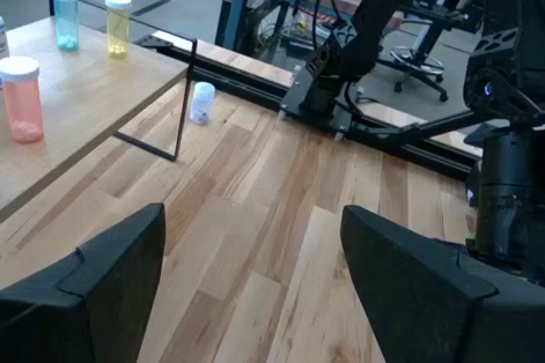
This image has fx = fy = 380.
> Should the robot move its gripper left or right to line up with the pink vial at (17, 68)? Return JSON.
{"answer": "left"}
> In the photo, which way is away from the pink vial at (17, 68) for the gripper, vertically speaking? Return JSON.
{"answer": "down"}
